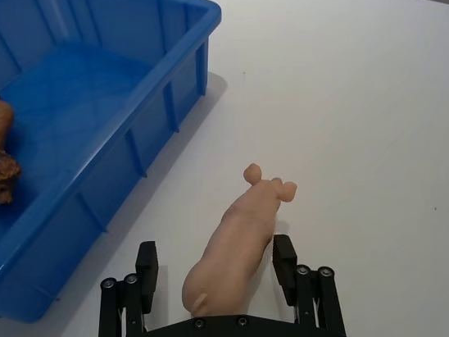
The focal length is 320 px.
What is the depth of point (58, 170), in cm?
23.2
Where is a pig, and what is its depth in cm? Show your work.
Location: (233, 236)
Opposite edges: (212, 234), (262, 257)
Span in the image = √((262 - 212)² + (257 - 234)²) = 55 px
True span ≈ 2.7 cm
Distance from the camera = focal length × true span / span in the image = 320 × 2.7 / 55 = 15.7 cm
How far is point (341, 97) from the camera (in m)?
0.278
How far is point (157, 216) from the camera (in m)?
0.214
